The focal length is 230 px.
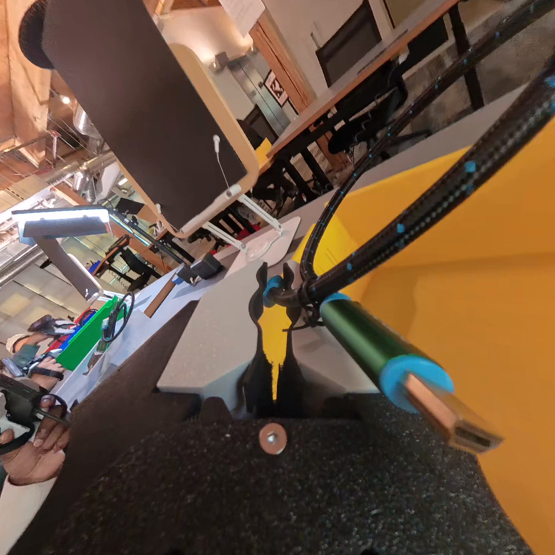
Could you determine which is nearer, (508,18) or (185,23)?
(508,18)

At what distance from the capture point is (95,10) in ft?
1.24

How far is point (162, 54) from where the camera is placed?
14.37 inches

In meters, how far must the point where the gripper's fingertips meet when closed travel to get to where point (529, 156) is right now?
0.17

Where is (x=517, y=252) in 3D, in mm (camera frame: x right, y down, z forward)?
(197, -20, 191)

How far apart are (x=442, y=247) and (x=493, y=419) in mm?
143

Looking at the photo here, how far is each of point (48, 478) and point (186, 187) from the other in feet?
1.74

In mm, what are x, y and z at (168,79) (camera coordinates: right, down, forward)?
(-178, -324, 381)

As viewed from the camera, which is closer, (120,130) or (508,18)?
(508,18)

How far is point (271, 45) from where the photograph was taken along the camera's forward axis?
79.62 inches

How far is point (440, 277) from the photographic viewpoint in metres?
0.23

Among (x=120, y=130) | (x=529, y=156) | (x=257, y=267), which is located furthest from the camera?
(x=120, y=130)

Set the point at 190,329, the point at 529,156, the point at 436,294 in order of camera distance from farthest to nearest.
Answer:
1. the point at 436,294
2. the point at 529,156
3. the point at 190,329

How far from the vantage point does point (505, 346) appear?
161 mm

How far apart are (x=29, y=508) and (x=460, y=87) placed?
3.32 meters

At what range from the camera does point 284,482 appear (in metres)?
0.04

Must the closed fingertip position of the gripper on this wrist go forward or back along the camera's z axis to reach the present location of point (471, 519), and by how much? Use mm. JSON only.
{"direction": "back", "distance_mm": 104}

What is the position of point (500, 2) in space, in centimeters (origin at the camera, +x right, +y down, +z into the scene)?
(264.7, -326.4, 276.4)

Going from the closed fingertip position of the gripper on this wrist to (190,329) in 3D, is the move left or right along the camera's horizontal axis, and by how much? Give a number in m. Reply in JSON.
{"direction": "left", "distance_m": 0.029}

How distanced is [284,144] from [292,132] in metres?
0.08

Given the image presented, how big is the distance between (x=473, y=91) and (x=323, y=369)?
2.01m

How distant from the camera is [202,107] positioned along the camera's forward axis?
380 mm

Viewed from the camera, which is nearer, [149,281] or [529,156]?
[529,156]

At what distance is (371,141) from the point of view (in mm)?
1802

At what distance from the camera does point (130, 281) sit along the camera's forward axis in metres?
4.88

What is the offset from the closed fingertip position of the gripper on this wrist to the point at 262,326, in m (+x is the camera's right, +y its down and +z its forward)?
(-0.011, 0.050, 0.053)

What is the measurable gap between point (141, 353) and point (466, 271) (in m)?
0.26
